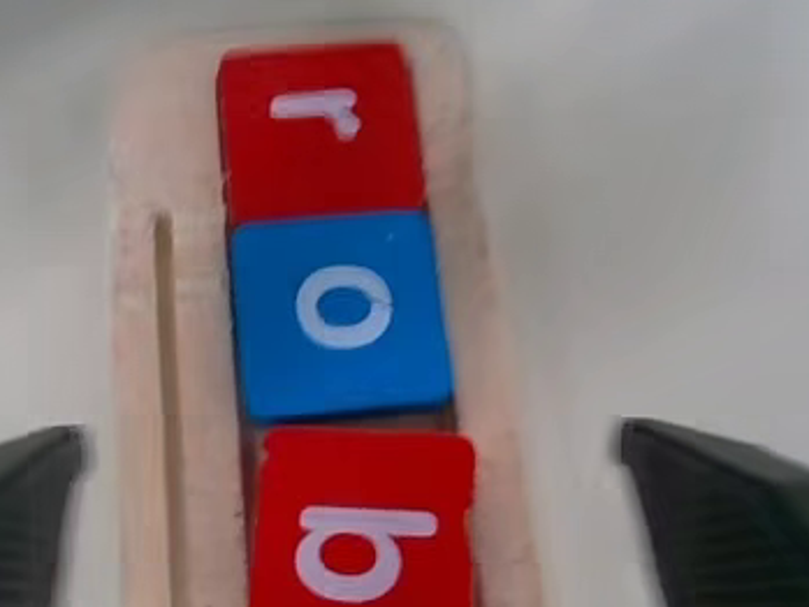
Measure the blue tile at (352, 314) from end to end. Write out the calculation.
True size ≈ 3.0 cm
Edge pixels: (238, 325), (439, 306)
Apparent size = √((439 - 238)² + (325 - 306)²) = 202 px
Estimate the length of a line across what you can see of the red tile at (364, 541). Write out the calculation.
True size ≈ 2.9 cm
Edge pixels: (255, 537), (470, 546)
Apparent size = √((470 - 255)² + (546 - 537)²) = 215 px
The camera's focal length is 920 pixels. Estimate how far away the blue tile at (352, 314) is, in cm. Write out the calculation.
Distance from the camera = focal length × true size / apparent size = 920 × 3.0 / 202 = 13.7 cm
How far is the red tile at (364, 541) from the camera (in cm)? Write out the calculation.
Distance from the camera = focal length × true size / apparent size = 920 × 2.9 / 215 = 12.4 cm
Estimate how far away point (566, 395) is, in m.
0.139
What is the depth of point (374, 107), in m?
0.149
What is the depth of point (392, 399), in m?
0.134
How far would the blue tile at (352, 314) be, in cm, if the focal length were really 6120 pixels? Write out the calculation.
Distance from the camera = focal length × true size / apparent size = 6120 × 3.0 / 202 = 90.9 cm
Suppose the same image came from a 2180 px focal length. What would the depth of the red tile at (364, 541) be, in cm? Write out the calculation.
Distance from the camera = focal length × true size / apparent size = 2180 × 2.9 / 215 = 29.4 cm
